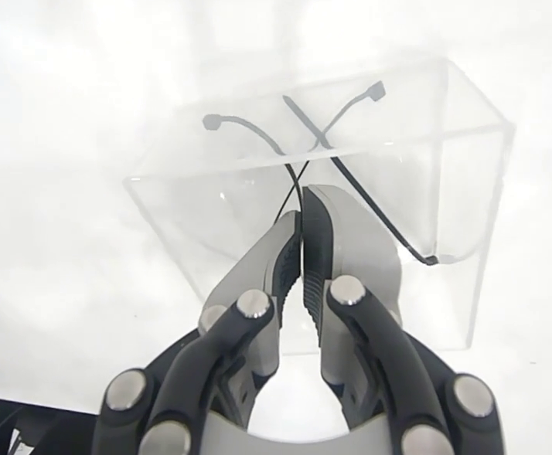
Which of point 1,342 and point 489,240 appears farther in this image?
point 1,342

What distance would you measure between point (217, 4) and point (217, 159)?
52mm

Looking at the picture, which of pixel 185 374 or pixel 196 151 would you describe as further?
pixel 196 151

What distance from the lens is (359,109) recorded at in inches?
4.32

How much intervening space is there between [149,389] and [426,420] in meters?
0.05

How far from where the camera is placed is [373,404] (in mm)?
69

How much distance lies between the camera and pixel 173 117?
12.1 centimetres

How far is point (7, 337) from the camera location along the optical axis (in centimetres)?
25.0

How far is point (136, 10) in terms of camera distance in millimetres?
99

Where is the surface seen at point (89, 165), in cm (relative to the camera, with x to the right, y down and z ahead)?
(-7.3, -2.5, 14.1)

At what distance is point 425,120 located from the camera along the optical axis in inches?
4.31

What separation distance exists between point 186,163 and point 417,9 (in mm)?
93

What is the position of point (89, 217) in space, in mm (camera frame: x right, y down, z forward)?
(-83, -5, 161)

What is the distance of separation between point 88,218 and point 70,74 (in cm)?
6.8

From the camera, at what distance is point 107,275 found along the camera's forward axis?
0.19 m

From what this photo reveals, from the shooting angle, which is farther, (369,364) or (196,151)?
(196,151)

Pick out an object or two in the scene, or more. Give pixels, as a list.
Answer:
- black zip tie (270, 138)

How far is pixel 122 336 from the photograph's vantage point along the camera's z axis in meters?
0.23
